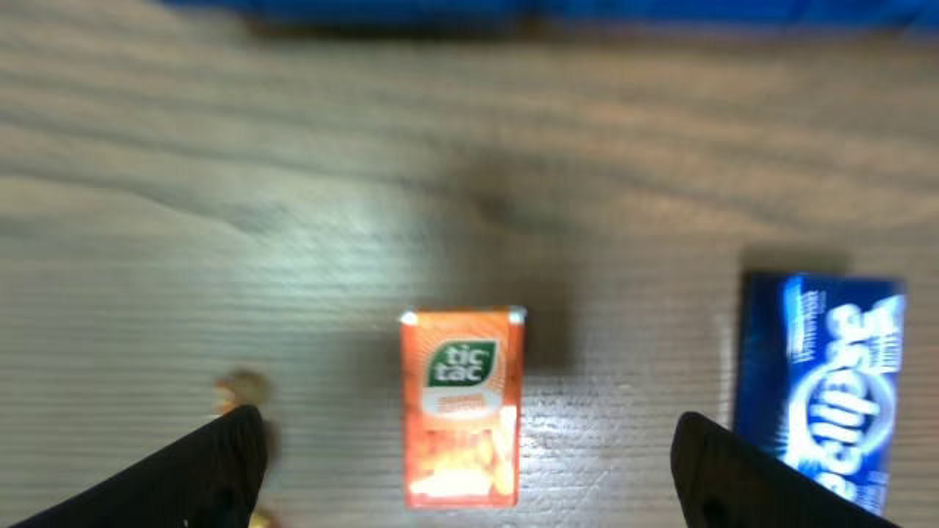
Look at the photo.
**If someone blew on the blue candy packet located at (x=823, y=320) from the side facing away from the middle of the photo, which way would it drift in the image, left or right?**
left

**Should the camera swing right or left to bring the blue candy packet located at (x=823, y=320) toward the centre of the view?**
right

